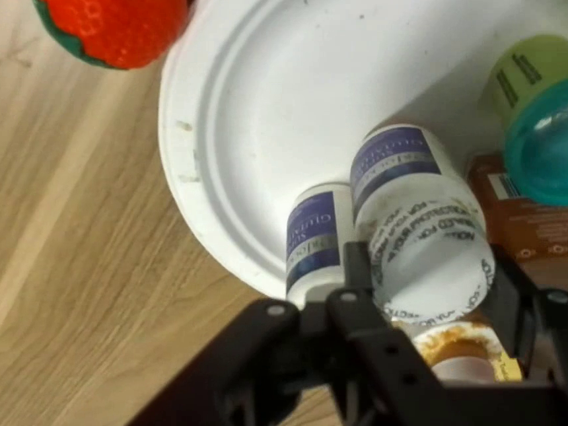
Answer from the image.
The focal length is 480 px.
viewer distance to the point at x=66, y=293: 30.1 centimetres.
depth at the point at x=177, y=389: 9.5 centimetres.
closer one (the point at x=407, y=37, the point at x=463, y=219): The point at x=463, y=219.
Euclidean the point at x=177, y=389–the point at x=378, y=185: 10.7 centimetres.
the point at x=86, y=39 camera range: 15.3 centimetres.
the point at x=378, y=185 camera depth: 17.6 centimetres.
viewer distance to the point at x=479, y=335: 18.4 centimetres.
distance from the point at x=86, y=39 to the point at x=66, y=293: 19.1 centimetres.
